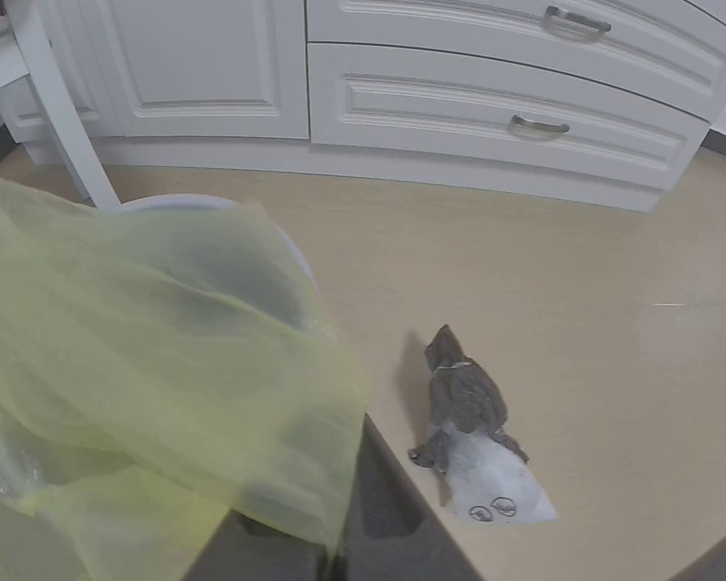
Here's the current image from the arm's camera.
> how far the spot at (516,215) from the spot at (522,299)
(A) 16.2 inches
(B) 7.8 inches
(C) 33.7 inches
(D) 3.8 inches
B
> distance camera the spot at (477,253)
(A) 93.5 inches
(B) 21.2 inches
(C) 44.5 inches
B
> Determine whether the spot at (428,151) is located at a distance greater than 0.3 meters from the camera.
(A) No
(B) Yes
B
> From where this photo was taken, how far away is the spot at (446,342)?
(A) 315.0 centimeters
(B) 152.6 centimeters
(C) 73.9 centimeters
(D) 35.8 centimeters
D
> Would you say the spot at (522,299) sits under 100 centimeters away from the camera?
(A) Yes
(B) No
A
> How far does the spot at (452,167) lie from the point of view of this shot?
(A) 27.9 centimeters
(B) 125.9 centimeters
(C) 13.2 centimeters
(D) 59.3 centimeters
D
